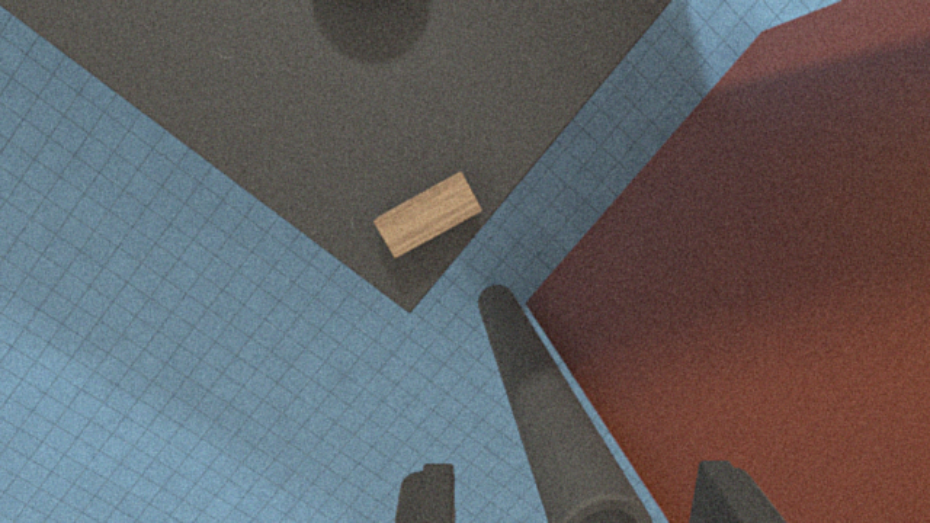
**how far sideways is the block from the tool tip
Answer in cm.**
5.4 to the left

**Ignoring left-right and up-down, how far ahead of the fingers along the gripper's pointing direction is the block? Answer in cm. Leave out the unit.**
24.2

**Project the fingertip-to-spot at pixel (x=563, y=103) vector onto the approach axis: how long is it? Answer in cm. Leave out the unit.**
28.2

**how far forward must the claw go to be level with the spot at pixel (x=400, y=196)
Answer in cm. Leave out the unit.**
26.6

**what in-plane offset gets the end effector aligned with the spot at pixel (x=451, y=167) in the wrist cam view
Answer in cm.**
3.7 to the left and 5.4 up

